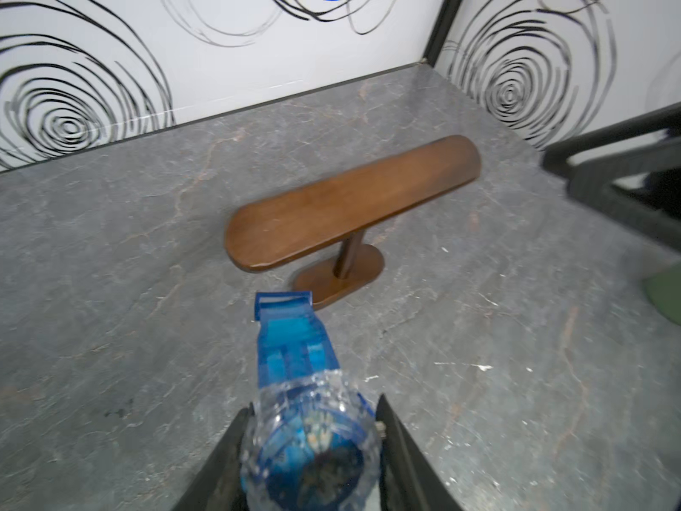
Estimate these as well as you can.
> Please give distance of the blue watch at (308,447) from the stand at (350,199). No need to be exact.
0.18 m.
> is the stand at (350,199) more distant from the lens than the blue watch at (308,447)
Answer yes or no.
Yes.
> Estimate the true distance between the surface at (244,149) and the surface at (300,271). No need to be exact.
0.22 m.
